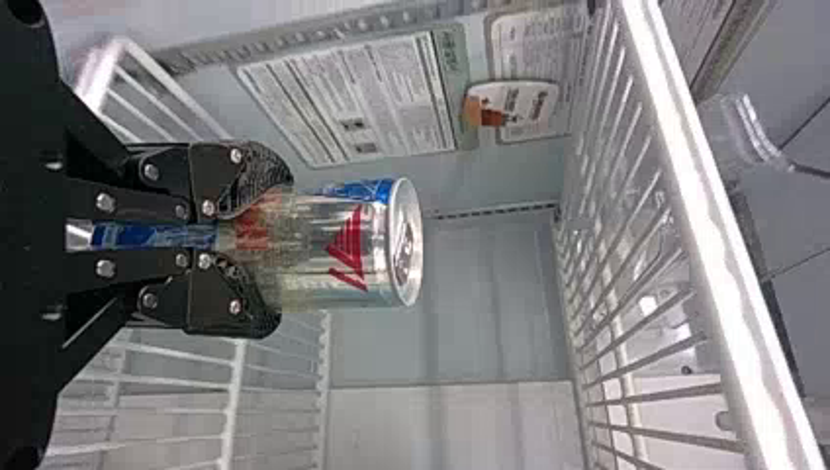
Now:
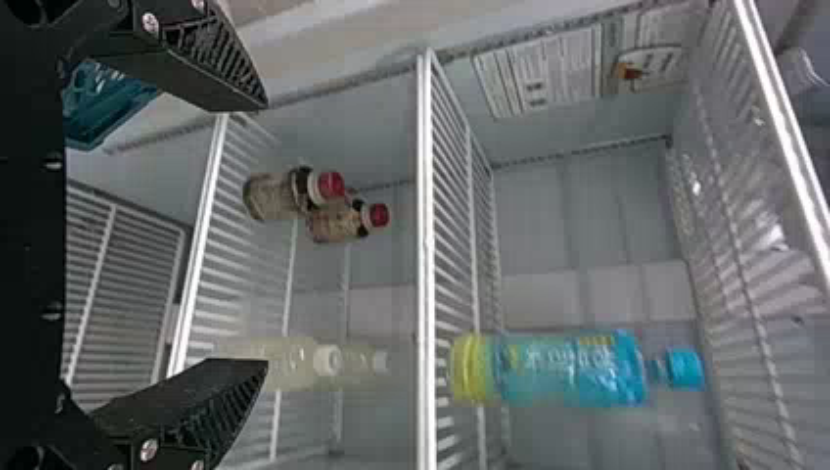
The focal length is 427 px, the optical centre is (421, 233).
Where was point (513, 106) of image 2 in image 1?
[331, 150]
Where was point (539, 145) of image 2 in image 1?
hidden
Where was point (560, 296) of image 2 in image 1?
[404, 426]
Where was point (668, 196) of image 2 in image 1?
[555, 285]
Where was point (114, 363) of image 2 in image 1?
out of view
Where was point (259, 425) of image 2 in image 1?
out of view
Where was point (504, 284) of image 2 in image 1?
[332, 401]
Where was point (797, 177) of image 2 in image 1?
[758, 398]
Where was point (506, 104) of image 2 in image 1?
[318, 146]
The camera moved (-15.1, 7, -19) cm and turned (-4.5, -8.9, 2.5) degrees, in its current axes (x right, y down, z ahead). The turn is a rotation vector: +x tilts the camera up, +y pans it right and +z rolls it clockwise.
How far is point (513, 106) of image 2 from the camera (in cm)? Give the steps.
In image 1: (331, 150)
Lens distortion: small
Corrected for the turn = (331, 150) rotated by (4.5, 8.9, -2.5) degrees = (393, 119)
Parallax in x = 393 - 513 = -120 px
Pixels from centre = 393 - 421 = -28 px
Depth = (focal length × move right - pixels from centre × move ahead) / parallax = (427 × (-15.1) - (-28) × (-19)) / (-120) = (-6447.7 - 532) / (-120) = -6979.7 / (-120) = 58.2 cm
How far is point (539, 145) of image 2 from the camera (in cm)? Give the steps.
In image 1: hidden, so can't triangulate
Depth by eye ≈ 67.6 cm
